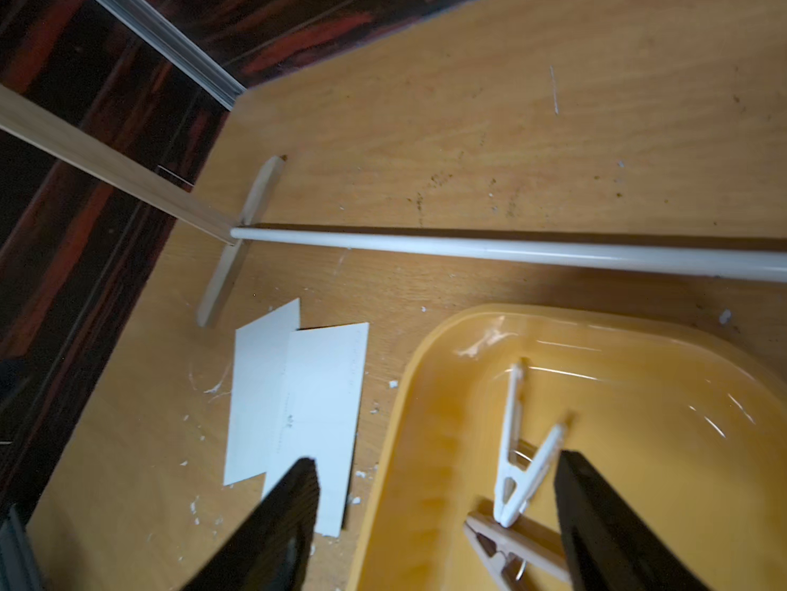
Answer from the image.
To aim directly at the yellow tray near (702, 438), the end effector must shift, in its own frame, down.
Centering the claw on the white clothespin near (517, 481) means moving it 5 centimeters to the right and 9 centimeters down.
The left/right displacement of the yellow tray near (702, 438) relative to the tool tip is 12 centimeters to the right.
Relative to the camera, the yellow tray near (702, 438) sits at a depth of 16 centimeters.
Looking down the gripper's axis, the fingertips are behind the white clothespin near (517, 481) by 6 centimeters.
